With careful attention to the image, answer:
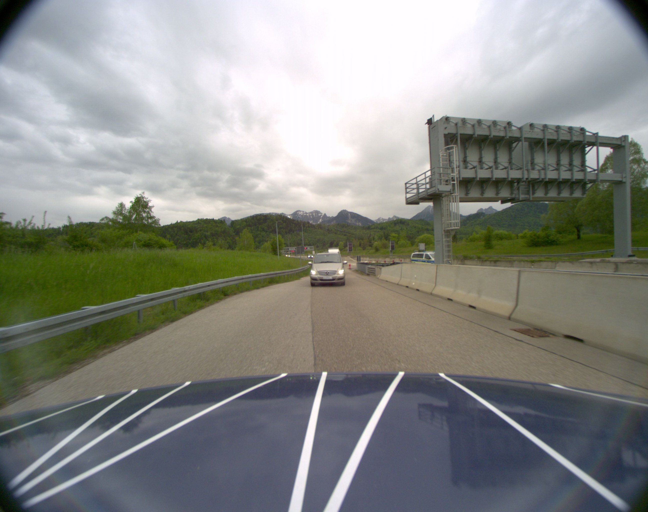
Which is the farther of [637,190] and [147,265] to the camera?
[637,190]

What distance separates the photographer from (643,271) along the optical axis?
14.8 metres

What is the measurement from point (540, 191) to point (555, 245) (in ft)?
126

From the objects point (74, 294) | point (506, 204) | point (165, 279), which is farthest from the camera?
point (506, 204)

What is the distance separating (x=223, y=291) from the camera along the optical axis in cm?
968

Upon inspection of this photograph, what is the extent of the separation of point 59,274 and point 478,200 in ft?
65.2

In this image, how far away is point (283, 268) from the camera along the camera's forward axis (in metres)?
22.7

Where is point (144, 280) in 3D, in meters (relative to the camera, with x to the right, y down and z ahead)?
(-7.38, 0.91, 9.27)

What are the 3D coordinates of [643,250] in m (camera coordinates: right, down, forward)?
(38.83, -0.93, 27.76)

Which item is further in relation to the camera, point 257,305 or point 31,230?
point 31,230

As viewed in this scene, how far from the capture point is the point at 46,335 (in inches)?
131

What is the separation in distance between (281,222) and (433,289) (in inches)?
1109

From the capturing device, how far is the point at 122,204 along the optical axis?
37.8m

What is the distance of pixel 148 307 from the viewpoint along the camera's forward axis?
5541 millimetres

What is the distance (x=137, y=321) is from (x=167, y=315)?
107 centimetres

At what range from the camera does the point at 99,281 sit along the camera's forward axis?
7.06m

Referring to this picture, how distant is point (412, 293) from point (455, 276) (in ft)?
8.82

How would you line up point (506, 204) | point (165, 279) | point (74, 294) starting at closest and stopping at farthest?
point (74, 294) < point (165, 279) < point (506, 204)

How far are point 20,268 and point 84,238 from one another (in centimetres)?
941

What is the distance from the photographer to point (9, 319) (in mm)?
4764

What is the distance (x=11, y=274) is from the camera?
645 centimetres

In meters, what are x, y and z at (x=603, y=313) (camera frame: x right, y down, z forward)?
(4.40, 0.86, 3.59)
